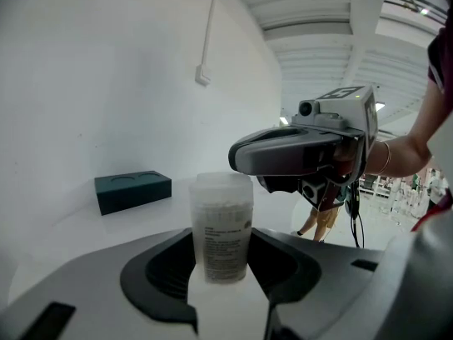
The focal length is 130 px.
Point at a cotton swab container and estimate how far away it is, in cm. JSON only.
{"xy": [222, 225], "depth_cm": 7.2}
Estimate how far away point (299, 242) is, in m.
0.060
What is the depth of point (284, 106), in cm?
346.6
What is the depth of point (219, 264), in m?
0.075
